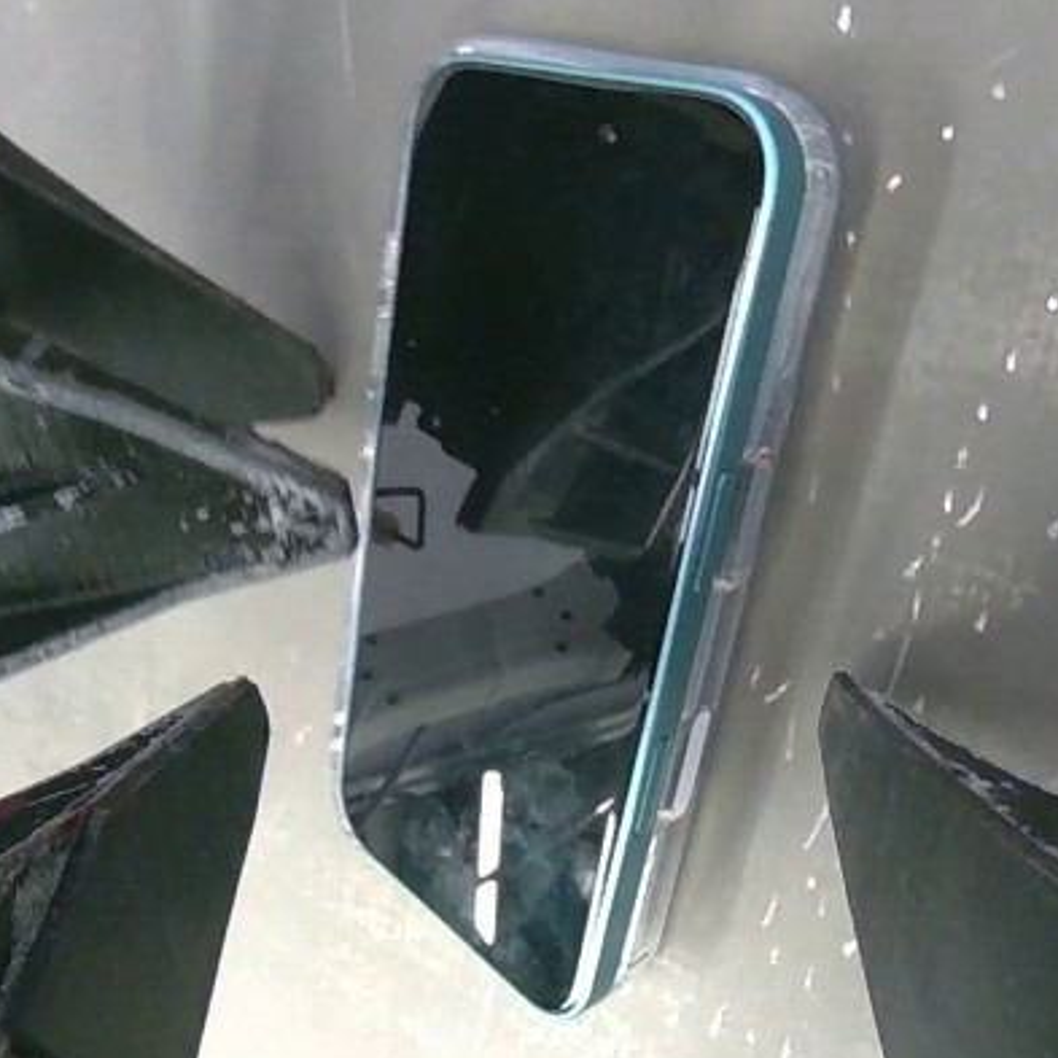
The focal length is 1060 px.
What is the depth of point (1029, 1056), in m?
0.085
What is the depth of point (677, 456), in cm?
14.5
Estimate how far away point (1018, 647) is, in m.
0.140
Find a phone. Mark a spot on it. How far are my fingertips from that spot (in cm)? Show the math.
Where the fingertips would meet: at (544, 707), depth ≈ 14.9 cm
Phone: at (615, 219), depth ≈ 14.5 cm
Forward = object depth − fingertip depth = 14.5 − 14.9 = -0.4 cm
Right of the fingertips ≈ 1.0 cm
Down from the fingertips ≈ -6.7 cm
Distance = √(forward² + right² + down²) = √((-0.4)² + 1.0² + (-6.7)²) = 6.8 cm
